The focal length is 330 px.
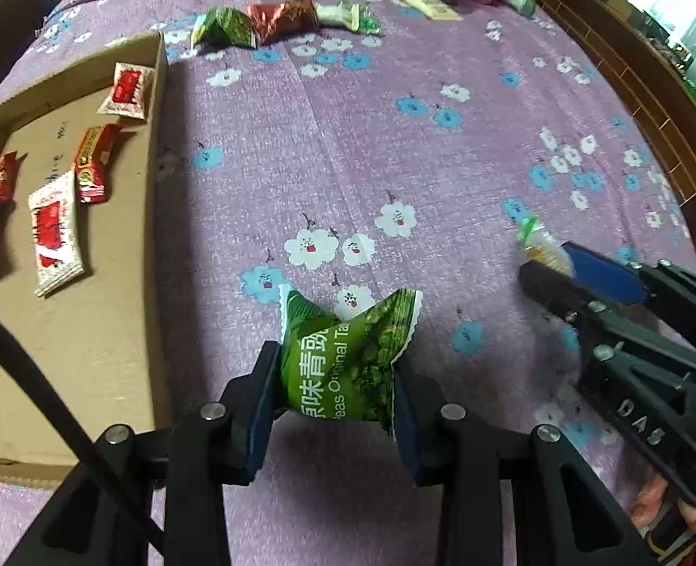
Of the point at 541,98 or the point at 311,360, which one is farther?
the point at 541,98

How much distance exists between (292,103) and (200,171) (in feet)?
0.261

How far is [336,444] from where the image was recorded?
0.432 feet

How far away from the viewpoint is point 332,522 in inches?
4.64

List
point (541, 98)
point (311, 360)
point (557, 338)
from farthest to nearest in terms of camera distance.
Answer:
1. point (541, 98)
2. point (557, 338)
3. point (311, 360)

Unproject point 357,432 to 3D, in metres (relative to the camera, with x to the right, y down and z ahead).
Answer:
(0.005, 0.067, 0.135)

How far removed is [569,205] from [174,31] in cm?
38.8

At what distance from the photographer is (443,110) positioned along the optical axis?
0.213 metres

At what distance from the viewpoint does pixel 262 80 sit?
0.202m

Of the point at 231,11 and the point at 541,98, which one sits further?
the point at 541,98

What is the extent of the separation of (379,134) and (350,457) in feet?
0.613

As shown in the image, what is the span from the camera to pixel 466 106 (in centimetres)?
22.1

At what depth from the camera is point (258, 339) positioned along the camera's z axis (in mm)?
144

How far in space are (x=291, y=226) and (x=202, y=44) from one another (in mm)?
213

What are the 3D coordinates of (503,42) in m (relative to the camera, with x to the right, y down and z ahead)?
(0.187, -0.277, 0.273)

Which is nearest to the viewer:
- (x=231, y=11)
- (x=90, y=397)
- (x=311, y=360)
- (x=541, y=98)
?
(x=311, y=360)

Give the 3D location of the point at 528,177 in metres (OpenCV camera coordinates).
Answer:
(0.133, -0.075, 0.204)

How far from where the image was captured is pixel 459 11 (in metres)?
0.298

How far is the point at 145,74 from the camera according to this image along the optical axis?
0.568ft

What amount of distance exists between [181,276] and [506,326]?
0.172 meters

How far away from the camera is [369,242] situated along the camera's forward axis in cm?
16.9

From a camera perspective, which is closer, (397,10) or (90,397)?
(90,397)

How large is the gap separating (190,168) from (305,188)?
0.072m
